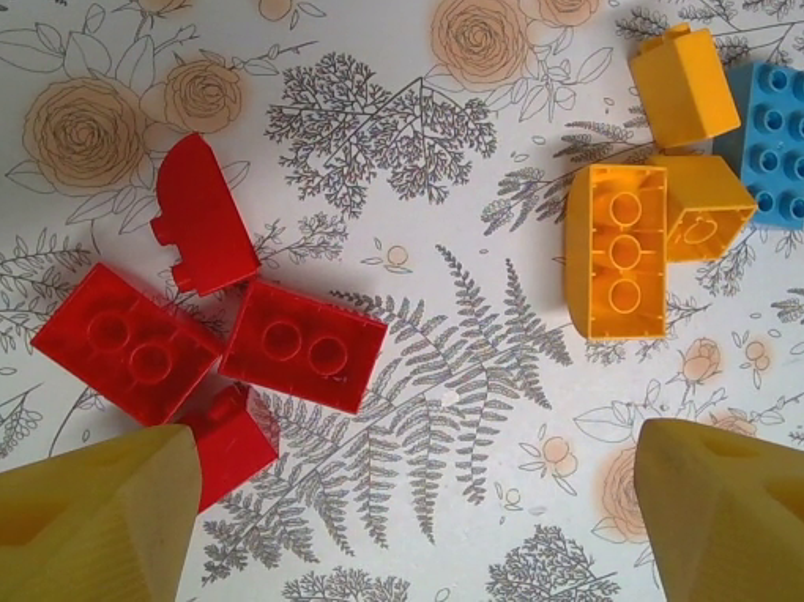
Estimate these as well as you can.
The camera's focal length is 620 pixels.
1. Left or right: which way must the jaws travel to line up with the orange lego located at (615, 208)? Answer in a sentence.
Compared with the jaws, the orange lego located at (615, 208) is off to the right.
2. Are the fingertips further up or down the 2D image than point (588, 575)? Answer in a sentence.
The fingertips are further up in the 2D image.
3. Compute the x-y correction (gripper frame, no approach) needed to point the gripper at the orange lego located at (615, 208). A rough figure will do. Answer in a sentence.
To line the gripper up with the orange lego located at (615, 208) in its own frame, it should move 8 centimetres to the right and 2 centimetres down.
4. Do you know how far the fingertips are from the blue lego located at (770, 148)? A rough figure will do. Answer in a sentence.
The straight-line distance between the gripper tips and the blue lego located at (770, 148) is 21 centimetres.
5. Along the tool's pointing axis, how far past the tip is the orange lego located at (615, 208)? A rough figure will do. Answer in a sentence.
Depth-wise, along the approach, the orange lego located at (615, 208) lies in front of the fingers by 14 centimetres.
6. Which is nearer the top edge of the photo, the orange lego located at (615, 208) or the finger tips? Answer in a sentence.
The orange lego located at (615, 208) is closer to the top edge than the finger tips.
